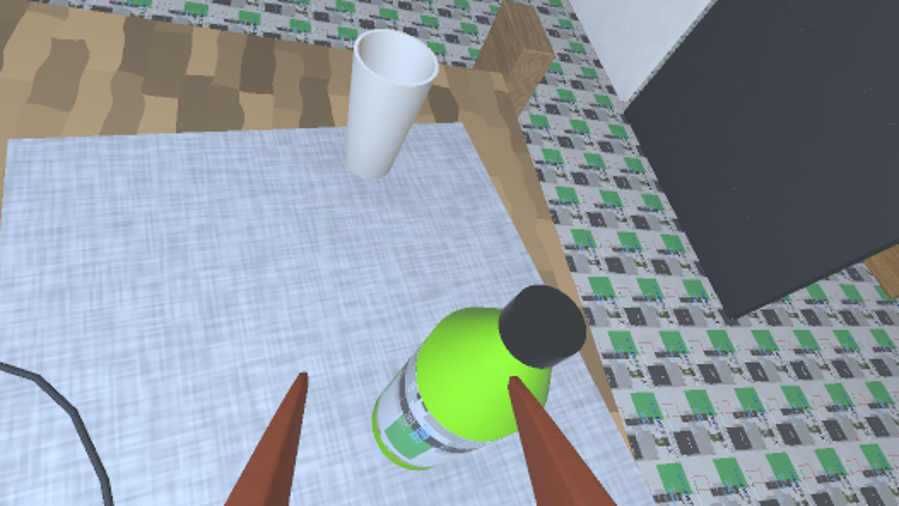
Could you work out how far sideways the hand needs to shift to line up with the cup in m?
Should be 0.007 meters left.
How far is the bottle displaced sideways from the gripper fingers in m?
Estimate: 0.030 meters right.
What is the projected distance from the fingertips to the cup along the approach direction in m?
Around 0.254 meters forward.
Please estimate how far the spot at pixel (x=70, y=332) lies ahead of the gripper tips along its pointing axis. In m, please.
Roughly 0.136 meters.
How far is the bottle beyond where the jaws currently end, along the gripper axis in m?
0.038 meters.
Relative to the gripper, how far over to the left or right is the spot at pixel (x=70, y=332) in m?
Looks like 0.214 meters left.
